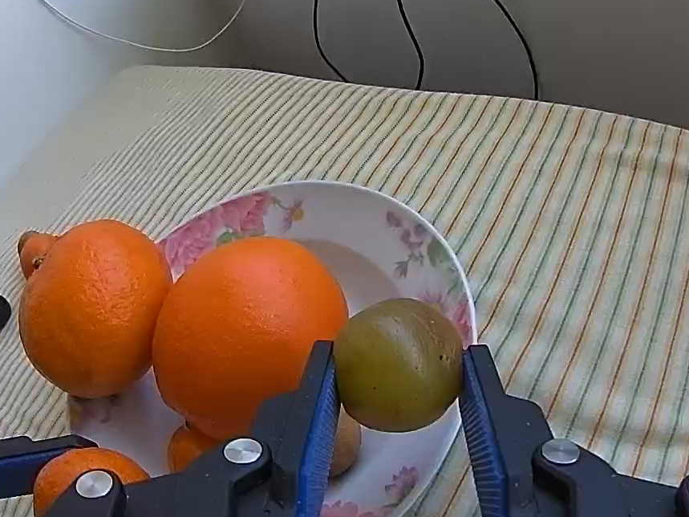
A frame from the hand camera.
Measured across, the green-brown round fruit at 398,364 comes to 1 in.
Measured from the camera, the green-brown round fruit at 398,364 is 4 in away.
